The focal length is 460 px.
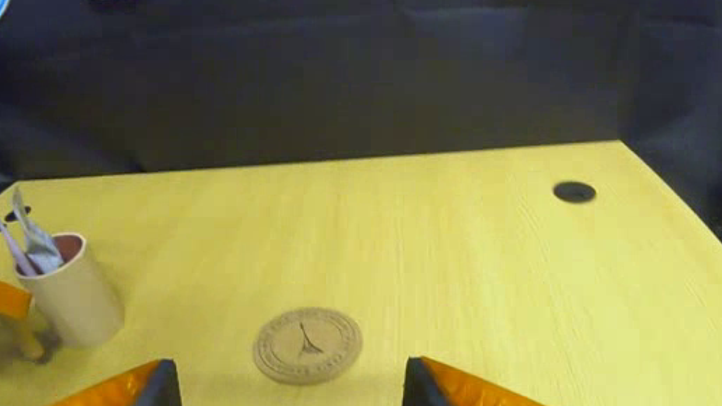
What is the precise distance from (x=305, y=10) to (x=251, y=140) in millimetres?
229

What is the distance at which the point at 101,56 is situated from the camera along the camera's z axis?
0.50 meters

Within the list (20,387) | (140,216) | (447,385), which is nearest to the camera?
(447,385)

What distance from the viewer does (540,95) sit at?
0.54 m

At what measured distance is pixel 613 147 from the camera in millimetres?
557

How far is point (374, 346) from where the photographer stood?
329 mm

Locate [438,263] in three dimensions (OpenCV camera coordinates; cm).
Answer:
(7.3, 6.4, 40.9)

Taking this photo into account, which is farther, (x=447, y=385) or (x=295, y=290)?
(x=295, y=290)

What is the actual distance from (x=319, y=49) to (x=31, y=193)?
581 mm

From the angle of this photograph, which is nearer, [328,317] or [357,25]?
[328,317]

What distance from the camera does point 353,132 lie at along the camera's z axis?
1.948ft

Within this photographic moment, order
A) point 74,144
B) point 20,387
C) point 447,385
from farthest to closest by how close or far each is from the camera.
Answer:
point 74,144, point 20,387, point 447,385

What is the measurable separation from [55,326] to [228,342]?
0.16 meters

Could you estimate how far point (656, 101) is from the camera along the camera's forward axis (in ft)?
1.70

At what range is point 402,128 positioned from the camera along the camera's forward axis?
0.59m

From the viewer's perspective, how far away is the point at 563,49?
0.49m

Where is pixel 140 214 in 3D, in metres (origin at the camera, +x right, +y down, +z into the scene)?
(-0.294, 0.022, 0.554)

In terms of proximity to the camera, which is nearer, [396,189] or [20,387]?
[20,387]

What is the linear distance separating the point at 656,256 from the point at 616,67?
28.9 cm

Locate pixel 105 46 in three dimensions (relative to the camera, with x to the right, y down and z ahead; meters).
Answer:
(-0.329, -0.232, 0.488)

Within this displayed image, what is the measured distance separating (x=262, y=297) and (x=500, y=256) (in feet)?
0.73

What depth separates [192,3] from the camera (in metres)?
0.45

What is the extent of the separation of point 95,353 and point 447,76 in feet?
1.67
